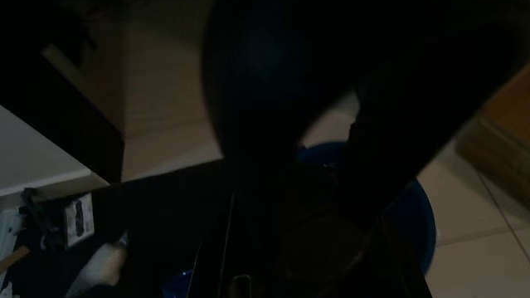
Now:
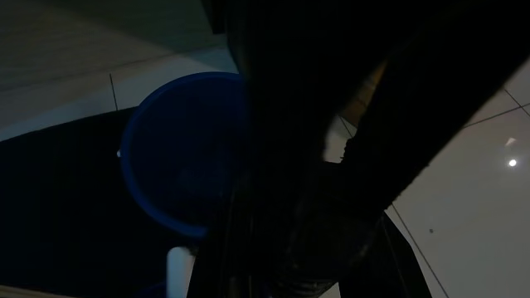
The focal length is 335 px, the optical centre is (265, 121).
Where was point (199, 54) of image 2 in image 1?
hidden
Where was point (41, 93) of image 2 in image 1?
[198, 130]
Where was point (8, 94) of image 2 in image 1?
[175, 130]
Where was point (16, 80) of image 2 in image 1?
[180, 119]
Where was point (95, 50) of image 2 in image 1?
hidden
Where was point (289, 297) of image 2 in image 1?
on the gripper
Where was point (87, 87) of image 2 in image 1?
hidden
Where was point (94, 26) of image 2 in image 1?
hidden
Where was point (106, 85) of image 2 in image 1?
hidden
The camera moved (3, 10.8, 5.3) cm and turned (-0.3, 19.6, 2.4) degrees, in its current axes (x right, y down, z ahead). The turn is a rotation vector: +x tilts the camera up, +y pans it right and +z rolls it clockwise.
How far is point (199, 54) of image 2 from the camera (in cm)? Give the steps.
In image 1: hidden, so can't triangulate
Estimated depth ~ 90.4 cm
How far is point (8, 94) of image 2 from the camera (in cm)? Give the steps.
In image 1: (175, 130)
Lens distortion: small
With the camera's turn undone = (175, 130) rotated by (0.3, -19.6, -2.4) degrees = (34, 137)
Shift in y = 137 - 94 = 43 px
Pixels from centre = 137 - 121 = 16 px
Depth = (focal length * move down - pixels from centre * move ahead) / shift = (335 * 10.8 - 16 * 5.3) / 43 = (3618 - 84.8) / 43 = 3533.2 / 43 = 82.2 cm
